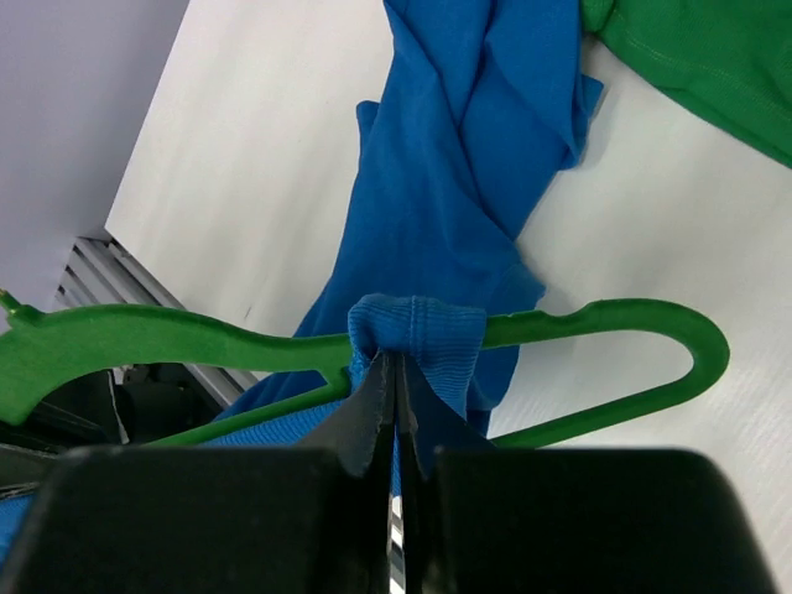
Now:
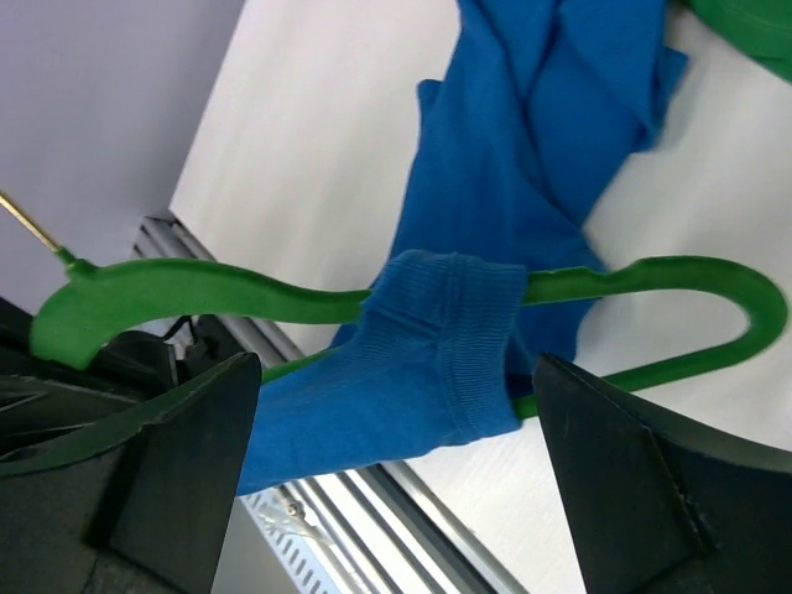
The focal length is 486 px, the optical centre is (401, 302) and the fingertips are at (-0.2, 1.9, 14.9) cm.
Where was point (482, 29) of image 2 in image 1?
[415, 54]
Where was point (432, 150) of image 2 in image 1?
[373, 170]
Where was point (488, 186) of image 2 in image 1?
[428, 203]
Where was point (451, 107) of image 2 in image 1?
[389, 127]
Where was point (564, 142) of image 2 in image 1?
[497, 161]
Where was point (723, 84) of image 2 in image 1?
[634, 110]
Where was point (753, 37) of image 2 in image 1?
[655, 69]
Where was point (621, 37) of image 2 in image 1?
[543, 66]
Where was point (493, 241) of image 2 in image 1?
[435, 256]
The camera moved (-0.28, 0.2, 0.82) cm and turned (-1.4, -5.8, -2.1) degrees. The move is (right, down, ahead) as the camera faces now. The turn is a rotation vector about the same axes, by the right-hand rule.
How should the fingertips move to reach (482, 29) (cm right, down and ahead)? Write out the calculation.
Match in image 1: (415, 54)
Lens distortion: small
Corrected for the turn = (415, 54) rotated by (1.4, 5.8, 2.1) degrees = (475, 38)
Disparity in y = 38 − 29 = 9 px, too small to triangulate
Depth by eye ≈ 31.1 cm
Right of the camera ≈ 5.2 cm
Down from the camera ≈ -17.7 cm
From the fingertips = (right, down, depth) − fingertips = (5.2, -17.7, 31.1) − (-0.2, 1.9, 14.9) = (5.4, -19.6, 16.2) cm
Would closing now pinch that exact spot? no
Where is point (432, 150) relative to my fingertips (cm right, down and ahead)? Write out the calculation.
Match in image 1: (373, 170)
Lens distortion: small
Corrected for the turn = (373, 170) rotated by (1.4, 5.8, 2.1) degrees = (427, 157)
Disparity in y = 157 − 150 = 7 px, too small to triangulate
Depth by eye ≈ 34.2 cm
Right of the camera = (x − centre x) × depth ÷ focal length = (432 − 401) × 34.2 ÷ 486 = 2.2 cm
Down from the camera = (y − centre y) × depth ÷ focal length = (150 − 302) × 34.2 ÷ 486 = -10.7 cm
From the fingertips = (right, down, depth) − fingertips = (2.2, -10.7, 34.2) − (-0.2, 1.9, 14.9) = (2.4, -12.6, 19.3) cm
Would closing now pinch that exact spot? no
